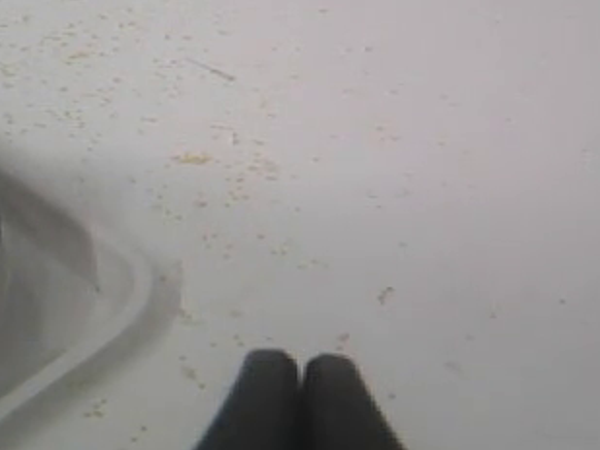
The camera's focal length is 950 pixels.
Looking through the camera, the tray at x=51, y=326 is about 339 millimetres away.
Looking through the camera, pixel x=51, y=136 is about 434 millimetres away.
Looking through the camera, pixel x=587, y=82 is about 444 millimetres away.
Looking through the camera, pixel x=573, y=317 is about 331 millimetres away.
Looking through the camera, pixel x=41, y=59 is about 488 millimetres away.
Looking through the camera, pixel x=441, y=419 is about 302 millimetres away.
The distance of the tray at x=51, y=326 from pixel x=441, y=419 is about 139 millimetres.
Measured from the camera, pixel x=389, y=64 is 466 millimetres away.
